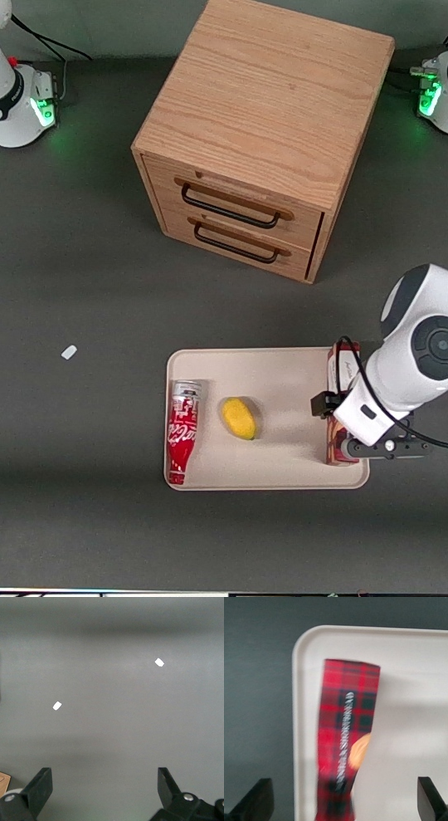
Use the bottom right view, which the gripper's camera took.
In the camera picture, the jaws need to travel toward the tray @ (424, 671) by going up.
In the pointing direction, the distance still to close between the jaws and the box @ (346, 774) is 0.9 cm.
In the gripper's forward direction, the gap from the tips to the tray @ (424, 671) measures 13.4 cm.
